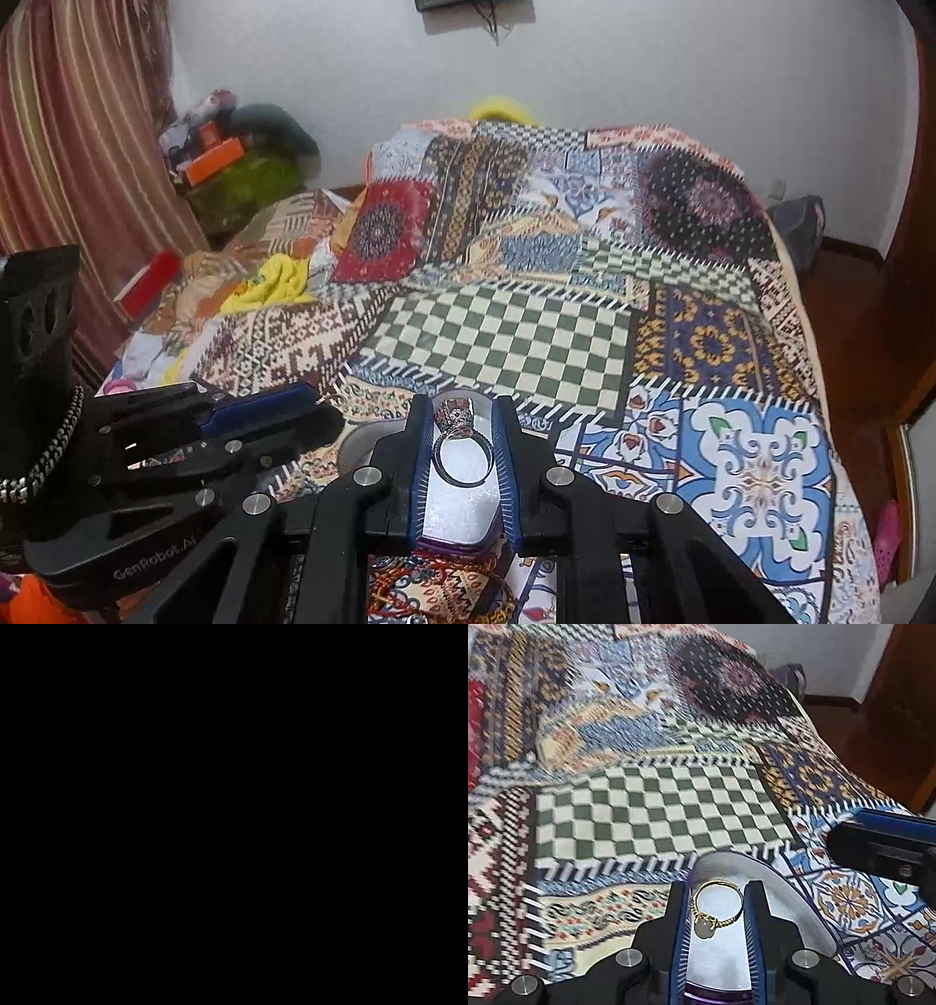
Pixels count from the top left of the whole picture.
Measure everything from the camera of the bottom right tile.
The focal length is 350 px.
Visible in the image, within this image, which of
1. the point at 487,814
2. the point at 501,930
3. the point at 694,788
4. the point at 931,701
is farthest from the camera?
the point at 931,701

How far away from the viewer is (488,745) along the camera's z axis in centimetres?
42.0

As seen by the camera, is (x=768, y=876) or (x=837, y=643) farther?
(x=837, y=643)

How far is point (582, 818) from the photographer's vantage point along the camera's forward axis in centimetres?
24.3

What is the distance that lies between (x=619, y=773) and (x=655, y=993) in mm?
233

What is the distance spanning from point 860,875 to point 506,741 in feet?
1.556

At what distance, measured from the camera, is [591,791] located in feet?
0.853

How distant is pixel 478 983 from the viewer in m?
0.149

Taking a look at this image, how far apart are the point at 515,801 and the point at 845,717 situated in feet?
7.014

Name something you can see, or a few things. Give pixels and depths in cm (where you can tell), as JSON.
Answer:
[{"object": "patchwork patterned cover", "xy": [663, 809], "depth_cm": 27.7}, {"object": "thin gold ring", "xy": [715, 907]}]

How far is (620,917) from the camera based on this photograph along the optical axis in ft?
0.653

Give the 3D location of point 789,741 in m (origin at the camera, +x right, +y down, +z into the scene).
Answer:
(0.155, -0.129, 0.593)

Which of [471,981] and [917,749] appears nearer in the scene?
[471,981]

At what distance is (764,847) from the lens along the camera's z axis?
0.273 metres

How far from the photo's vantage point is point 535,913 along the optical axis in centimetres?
19.1

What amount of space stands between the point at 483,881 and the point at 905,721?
2122mm

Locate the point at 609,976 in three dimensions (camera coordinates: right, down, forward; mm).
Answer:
(-22, 38, 74)

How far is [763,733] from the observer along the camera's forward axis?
59.4 centimetres
